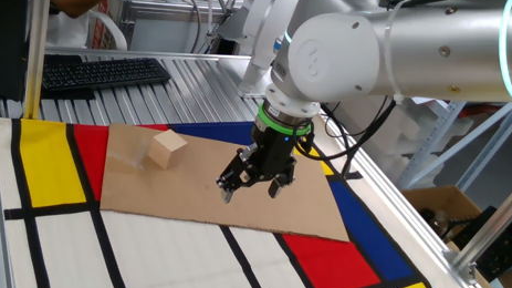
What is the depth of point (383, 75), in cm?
49.1
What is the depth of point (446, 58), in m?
0.437
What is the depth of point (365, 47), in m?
0.498
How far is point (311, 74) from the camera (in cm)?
55.2
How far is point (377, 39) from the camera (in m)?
0.488
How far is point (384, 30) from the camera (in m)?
0.485
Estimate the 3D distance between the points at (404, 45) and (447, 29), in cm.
4.1
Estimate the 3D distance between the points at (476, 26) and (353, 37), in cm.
11.9
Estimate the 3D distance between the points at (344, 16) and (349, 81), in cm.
7.1
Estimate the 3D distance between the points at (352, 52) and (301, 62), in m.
0.067
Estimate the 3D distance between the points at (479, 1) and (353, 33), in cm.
11.8
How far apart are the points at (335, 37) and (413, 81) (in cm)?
9.3
